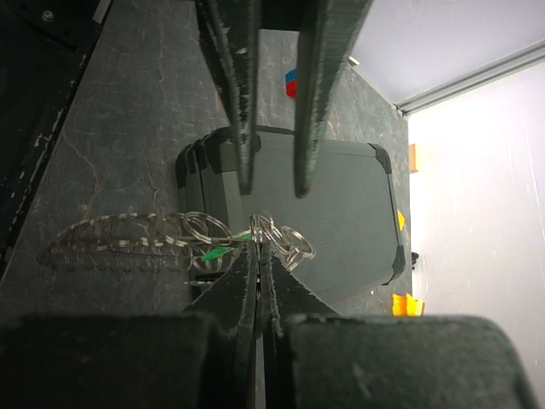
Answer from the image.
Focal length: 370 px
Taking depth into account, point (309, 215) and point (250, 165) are 30.1 centimetres apart.
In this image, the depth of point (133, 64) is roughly 42.9 centimetres.
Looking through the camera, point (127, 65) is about 42.3 centimetres away.
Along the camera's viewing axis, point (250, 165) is 13.5 centimetres out.
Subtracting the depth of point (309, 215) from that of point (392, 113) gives 46.0 centimetres.
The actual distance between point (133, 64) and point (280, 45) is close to 29.3 centimetres.
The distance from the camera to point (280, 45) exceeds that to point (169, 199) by 21.2 centimetres.
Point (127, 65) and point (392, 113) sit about 65.7 centimetres from each other.
